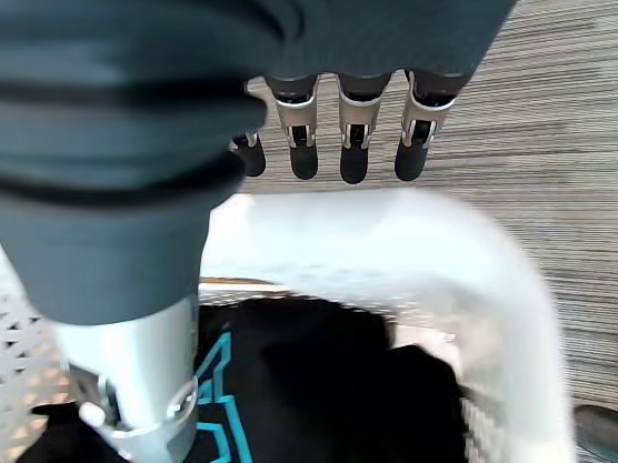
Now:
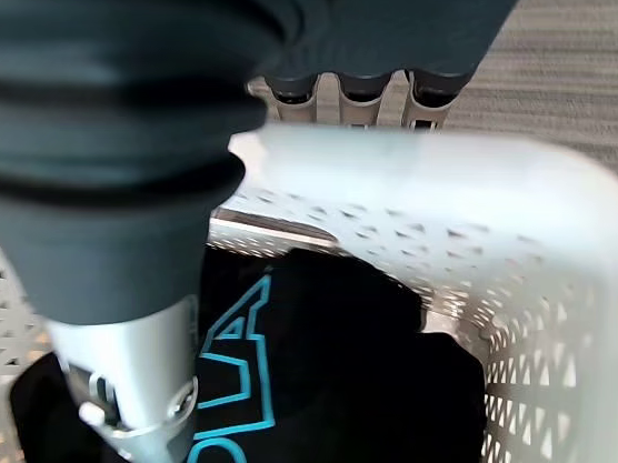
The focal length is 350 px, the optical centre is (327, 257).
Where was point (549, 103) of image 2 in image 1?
[479, 94]
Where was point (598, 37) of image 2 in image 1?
[510, 24]
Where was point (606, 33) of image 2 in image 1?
[517, 20]
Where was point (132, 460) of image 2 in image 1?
on the gripper
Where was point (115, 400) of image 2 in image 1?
on the gripper
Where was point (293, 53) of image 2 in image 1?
on the gripper
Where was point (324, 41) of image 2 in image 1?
on the gripper
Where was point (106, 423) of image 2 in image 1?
on the gripper
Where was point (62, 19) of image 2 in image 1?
on the gripper
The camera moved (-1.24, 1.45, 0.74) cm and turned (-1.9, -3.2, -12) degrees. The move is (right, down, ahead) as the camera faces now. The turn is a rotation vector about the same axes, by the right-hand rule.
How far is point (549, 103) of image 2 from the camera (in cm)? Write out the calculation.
Same point in image 1: (479, 94)
Lens distortion: small
Corrected for the turn = (479, 94) rotated by (1.9, 3.2, 12) degrees = (539, 114)
Parallax in y = 114 - 103 = 11 px
Pixels from centre = 114 - 257 = -143 px
Depth = (focal length · move down - pixels from centre · move ahead) / parallax = (350 · 1.45 - (-143) · 0.74) / 11 = (507.5 - (-105.82)) / 11 = 613.32 / 11 = 55.8 cm
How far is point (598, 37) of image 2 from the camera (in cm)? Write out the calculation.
Same point in image 1: (510, 24)
Lens distortion: small
Corrected for the turn = (510, 24) rotated by (1.9, 3.2, 12) degrees = (589, 46)
Parallax in x = 589 - 598 = -9 px, too small to triangulate
Depth by eye ≈ 56.9 cm
